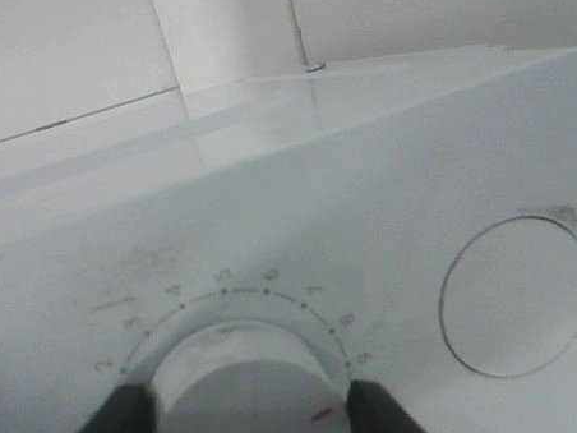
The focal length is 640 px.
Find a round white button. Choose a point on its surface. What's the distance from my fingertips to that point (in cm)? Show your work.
Where the fingertips would meet: pixel (240, 432), depth ≈ 12.0 cm
Round white button: pixel (515, 299), depth ≈ 13.5 cm
Ahead = object depth − fingertip depth = 13.5 − 12.0 = 1.5 cm
Right of the fingertips ≈ 5.8 cm
Down from the fingertips ≈ -2.4 cm
Total distance = √(ahead² + right² + down²) = √(1.5² + 5.8² + (-2.4)²) = 6.5 cm
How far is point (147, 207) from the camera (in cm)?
11.5
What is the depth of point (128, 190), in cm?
12.1
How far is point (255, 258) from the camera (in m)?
0.12
